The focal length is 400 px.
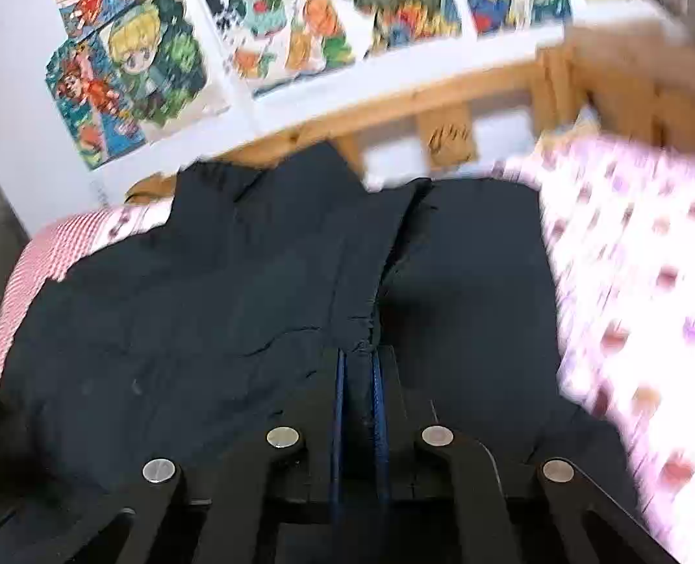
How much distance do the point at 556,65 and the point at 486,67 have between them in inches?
6.46

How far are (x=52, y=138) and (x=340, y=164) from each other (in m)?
1.05

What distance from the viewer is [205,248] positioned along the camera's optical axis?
37.4 cm

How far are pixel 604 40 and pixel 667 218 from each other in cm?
54.5

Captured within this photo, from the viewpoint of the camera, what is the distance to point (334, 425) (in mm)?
81

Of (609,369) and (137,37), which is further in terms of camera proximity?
(137,37)

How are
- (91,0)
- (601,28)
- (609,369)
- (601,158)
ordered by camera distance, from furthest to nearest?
(91,0)
(601,28)
(601,158)
(609,369)

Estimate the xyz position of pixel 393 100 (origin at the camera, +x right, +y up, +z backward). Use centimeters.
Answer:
(9.6, 37.9, -77.8)

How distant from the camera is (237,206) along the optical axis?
40.3 cm

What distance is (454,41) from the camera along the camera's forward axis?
0.74 meters

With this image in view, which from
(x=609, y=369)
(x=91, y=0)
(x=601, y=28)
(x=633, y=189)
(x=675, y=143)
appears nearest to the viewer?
(x=609, y=369)

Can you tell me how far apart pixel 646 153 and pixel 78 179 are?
1.30 meters

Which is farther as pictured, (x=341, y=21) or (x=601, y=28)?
(x=341, y=21)

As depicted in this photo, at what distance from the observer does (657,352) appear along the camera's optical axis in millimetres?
172

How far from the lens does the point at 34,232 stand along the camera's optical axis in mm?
1101

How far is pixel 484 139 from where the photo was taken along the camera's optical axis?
0.84 meters

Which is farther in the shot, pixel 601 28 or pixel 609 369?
pixel 601 28

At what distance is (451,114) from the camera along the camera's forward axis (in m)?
0.78

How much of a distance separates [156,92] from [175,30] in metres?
0.17

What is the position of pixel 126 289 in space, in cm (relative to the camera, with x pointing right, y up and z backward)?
(-20.1, -0.9, -32.7)

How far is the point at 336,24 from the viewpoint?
2.403 feet

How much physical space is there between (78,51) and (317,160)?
35.41 inches

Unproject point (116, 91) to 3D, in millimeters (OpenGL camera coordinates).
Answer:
(-598, 478, -819)
